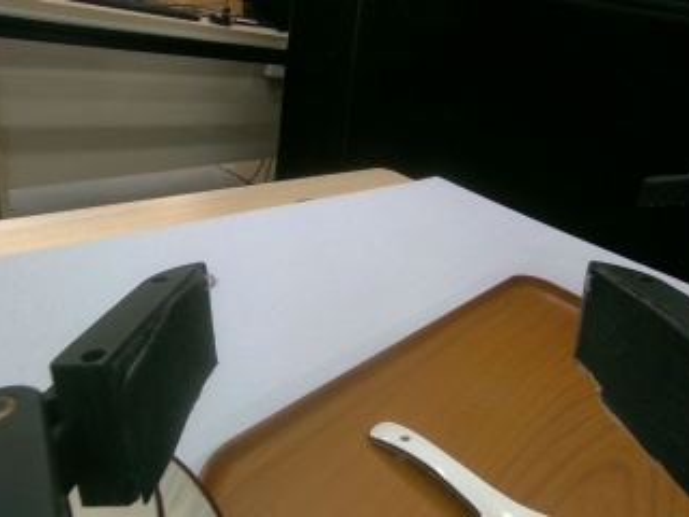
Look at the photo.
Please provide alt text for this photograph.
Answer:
Two dark gripper fingers are held apart above a table bearing a white spoon on a brown wooden-looking tray.
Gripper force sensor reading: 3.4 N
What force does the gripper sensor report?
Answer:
The gripper sensor reports a force of 3.4 N.
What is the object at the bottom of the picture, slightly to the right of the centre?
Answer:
It is a white spoon with a small hole near the end of its handle.
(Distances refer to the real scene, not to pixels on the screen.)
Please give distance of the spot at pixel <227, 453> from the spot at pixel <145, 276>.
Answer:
6.9 in
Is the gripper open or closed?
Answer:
The gripper is open.
